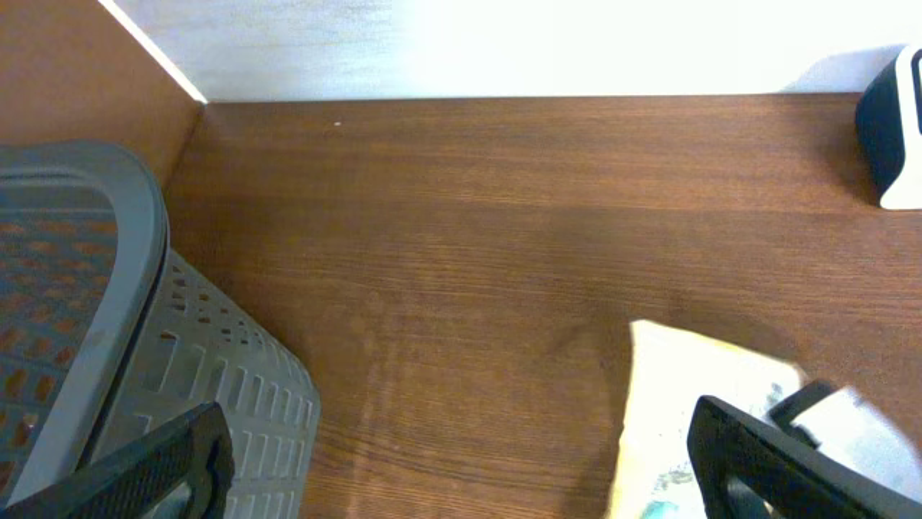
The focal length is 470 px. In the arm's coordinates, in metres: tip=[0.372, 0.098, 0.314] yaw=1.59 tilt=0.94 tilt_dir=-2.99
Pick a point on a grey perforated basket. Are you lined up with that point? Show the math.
Grey perforated basket: pixel (130, 332)
Spot straight below the gripper: (528, 481)
Offset right in the image ≈ -0.135 m
Offset up in the image ≈ 0.042 m
Image right, in the arm's axes = (cos(yaw), sin(yaw)) = (cos(1.59), sin(1.59)) = (-0.019, 1.000)
Image up, in the arm's axes = (-sin(yaw), cos(yaw)) = (-1.000, -0.019)
Move = offset right · image right + offset up · image up = -0.135 · (-0.019, 1.000) + 0.042 · (-1.000, -0.019) = (-0.039, -0.136) m
Target = tip + move = (0.372, 0.098) + (-0.039, -0.136) = (0.333, -0.038) m
Length of the move = √((-0.039)² + (-0.136)²) = 0.141 m
Lined up (within 0.02 m)? 0.141 ≥ 0.02, so no
